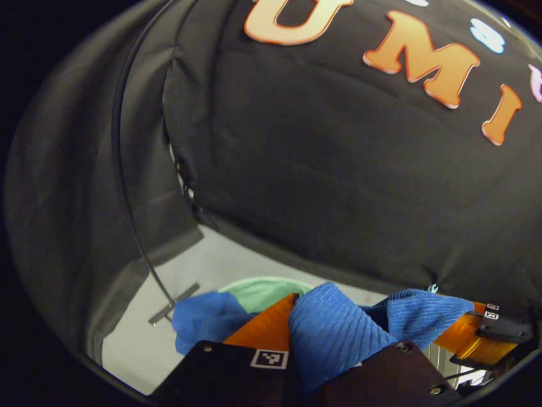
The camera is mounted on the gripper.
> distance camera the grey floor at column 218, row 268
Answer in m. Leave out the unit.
0.912
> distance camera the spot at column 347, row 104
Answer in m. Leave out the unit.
0.513
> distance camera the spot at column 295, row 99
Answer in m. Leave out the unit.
0.545
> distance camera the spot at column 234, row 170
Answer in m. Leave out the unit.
0.794
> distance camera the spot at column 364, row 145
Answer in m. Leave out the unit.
0.578
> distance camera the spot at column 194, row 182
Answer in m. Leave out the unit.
0.902
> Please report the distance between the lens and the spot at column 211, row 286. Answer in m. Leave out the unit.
0.835
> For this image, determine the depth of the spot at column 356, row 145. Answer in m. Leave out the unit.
0.588
